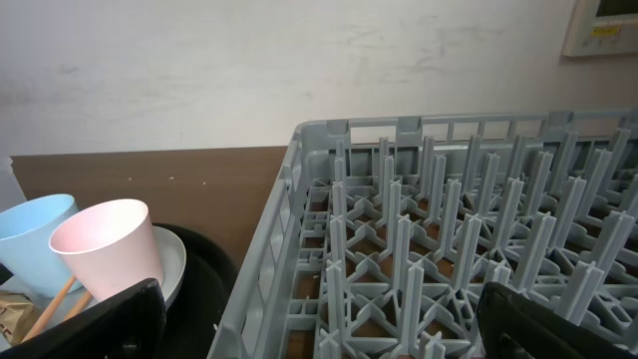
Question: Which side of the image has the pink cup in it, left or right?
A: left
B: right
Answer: A: left

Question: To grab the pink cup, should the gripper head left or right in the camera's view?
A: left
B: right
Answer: A: left

